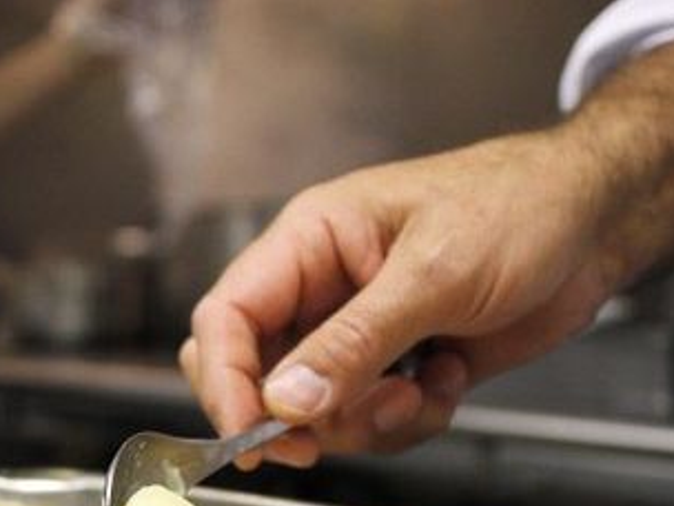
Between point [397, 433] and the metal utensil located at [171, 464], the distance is 13.9 centimeters.
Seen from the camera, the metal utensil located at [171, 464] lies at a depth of 87.3 centimeters.
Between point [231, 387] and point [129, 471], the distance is 5.8 centimeters.
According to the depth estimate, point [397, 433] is 97.3 centimeters from the camera.
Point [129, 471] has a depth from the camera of 85.8 centimeters.
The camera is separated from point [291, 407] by 84.4 centimeters.
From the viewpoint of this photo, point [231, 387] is 89.0 centimeters away.
